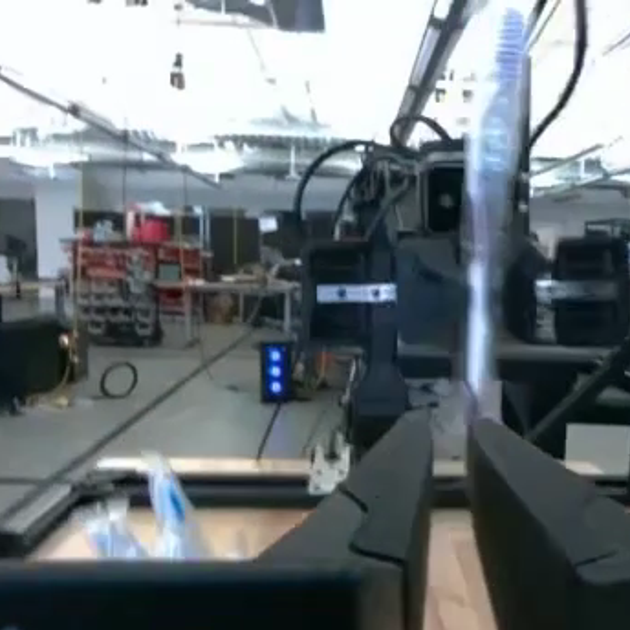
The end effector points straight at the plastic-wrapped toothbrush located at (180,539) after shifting 0.117 m to the left and 0.139 m down.
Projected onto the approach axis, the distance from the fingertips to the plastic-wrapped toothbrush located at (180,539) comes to 0.143 m.
